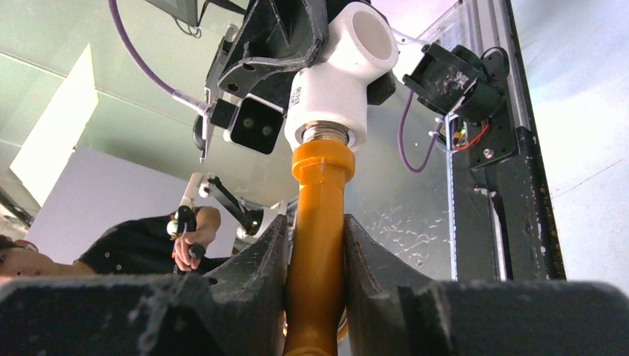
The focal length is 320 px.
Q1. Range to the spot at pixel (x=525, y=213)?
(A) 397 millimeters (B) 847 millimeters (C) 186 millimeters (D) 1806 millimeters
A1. A

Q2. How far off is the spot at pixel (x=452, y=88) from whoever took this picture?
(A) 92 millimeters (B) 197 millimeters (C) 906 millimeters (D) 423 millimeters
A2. D

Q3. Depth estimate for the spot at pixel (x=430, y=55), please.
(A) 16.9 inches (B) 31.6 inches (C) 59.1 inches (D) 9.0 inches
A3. A

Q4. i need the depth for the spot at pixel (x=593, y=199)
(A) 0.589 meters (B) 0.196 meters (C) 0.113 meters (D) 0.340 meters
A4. D

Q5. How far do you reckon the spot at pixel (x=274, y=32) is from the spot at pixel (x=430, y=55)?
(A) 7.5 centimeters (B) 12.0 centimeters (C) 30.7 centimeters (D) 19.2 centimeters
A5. C

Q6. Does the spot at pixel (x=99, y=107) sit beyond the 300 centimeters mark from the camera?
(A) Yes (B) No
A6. B

